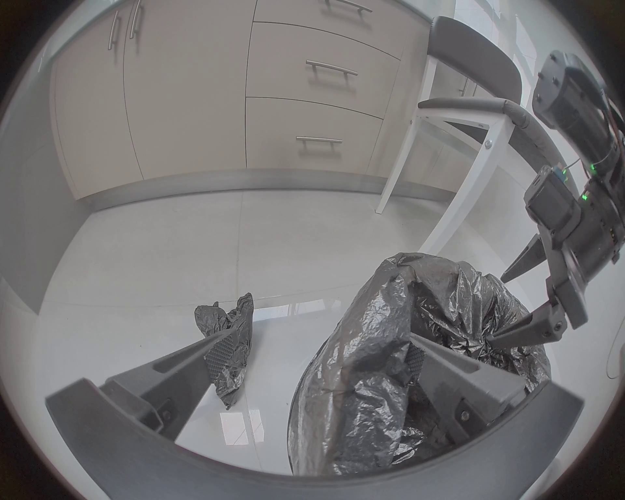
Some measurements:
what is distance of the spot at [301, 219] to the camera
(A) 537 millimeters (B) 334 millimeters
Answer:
(A)
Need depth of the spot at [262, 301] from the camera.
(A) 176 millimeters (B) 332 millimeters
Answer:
(B)
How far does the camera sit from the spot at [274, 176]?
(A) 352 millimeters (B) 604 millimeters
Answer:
(B)
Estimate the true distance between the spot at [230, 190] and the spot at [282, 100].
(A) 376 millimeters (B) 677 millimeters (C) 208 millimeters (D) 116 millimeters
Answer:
(A)
